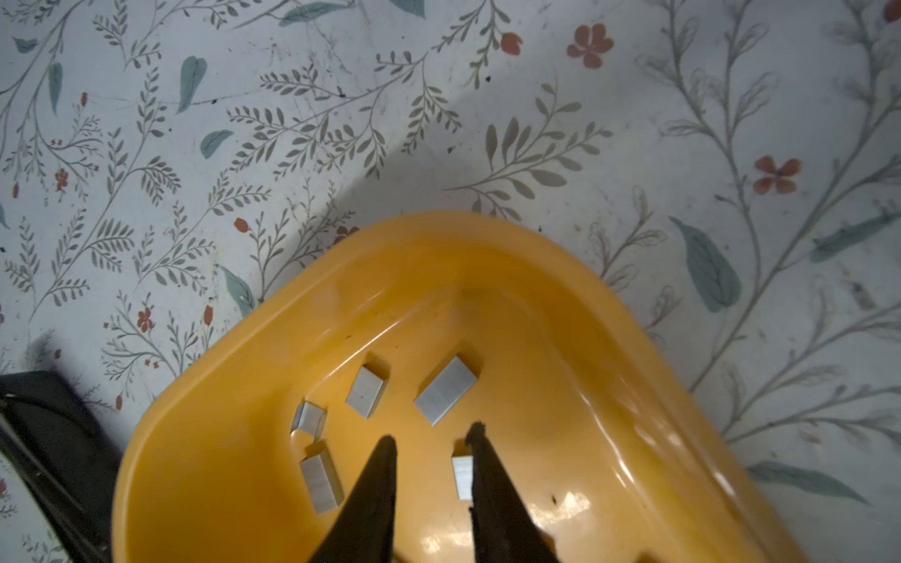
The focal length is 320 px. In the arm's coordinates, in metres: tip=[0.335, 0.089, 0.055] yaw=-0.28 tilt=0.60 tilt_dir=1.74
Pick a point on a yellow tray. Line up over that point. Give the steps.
Yellow tray: at (633, 485)
Where the gripper would land: (455, 411)
Error right in the image ≈ 0.066 m
Error up in the image ≈ -0.020 m
Image right, in the arm's axes = (cos(yaw), sin(yaw)) = (cos(-0.28), sin(-0.28)) = (0.961, -0.276)
Image up, in the arm's axes = (-sin(yaw), cos(yaw)) = (0.276, 0.961)
Move = error right × image right + error up × image up = 0.066 × (0.961, -0.276) + (-0.020) × (0.276, 0.961) = (0.058, -0.037) m
New position = tip + move = (0.335, 0.089) + (0.058, -0.037) = (0.393, 0.052) m
Distance to move = √(0.058² + (-0.037)²) = 0.069 m
Lined up to begin with (within 0.02 m)? 0.069 ≥ 0.02, so no
